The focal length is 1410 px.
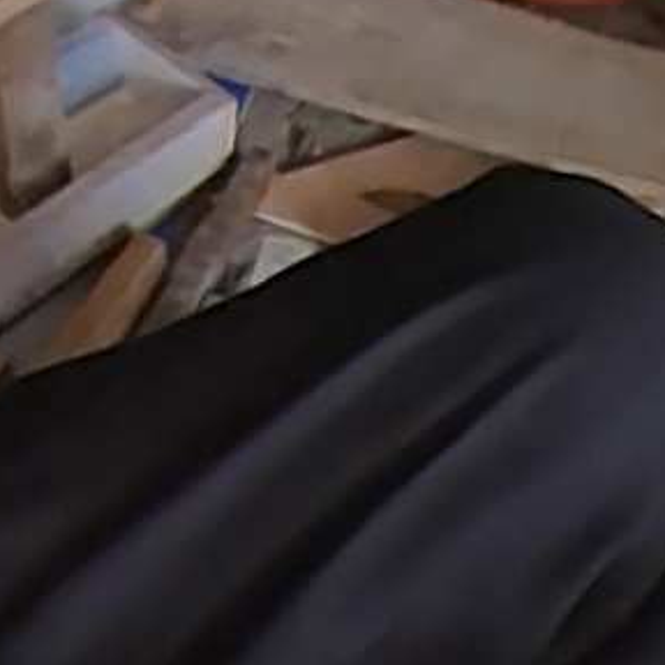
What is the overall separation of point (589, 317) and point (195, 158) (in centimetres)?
77.7

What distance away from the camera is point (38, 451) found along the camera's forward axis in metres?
0.372

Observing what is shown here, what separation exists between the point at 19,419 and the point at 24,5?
21.75 inches

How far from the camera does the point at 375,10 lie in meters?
1.155

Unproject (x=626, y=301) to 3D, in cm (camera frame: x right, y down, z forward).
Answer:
(6.9, -0.7, 32.7)

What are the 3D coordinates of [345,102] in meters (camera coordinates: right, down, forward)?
(0.011, -0.179, 1.120)

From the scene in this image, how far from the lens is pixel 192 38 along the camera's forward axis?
1176 millimetres

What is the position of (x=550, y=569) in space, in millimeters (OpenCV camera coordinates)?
(52, 57, 331)

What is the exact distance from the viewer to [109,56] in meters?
1.105

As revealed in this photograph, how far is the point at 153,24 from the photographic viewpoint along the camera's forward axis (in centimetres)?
118.7

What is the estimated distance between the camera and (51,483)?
0.364 meters

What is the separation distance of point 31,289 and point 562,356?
0.737m

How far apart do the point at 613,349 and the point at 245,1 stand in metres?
0.914

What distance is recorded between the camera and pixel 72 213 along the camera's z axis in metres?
1.018

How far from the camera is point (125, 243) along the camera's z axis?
39.82 inches

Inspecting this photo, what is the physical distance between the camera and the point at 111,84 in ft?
3.659
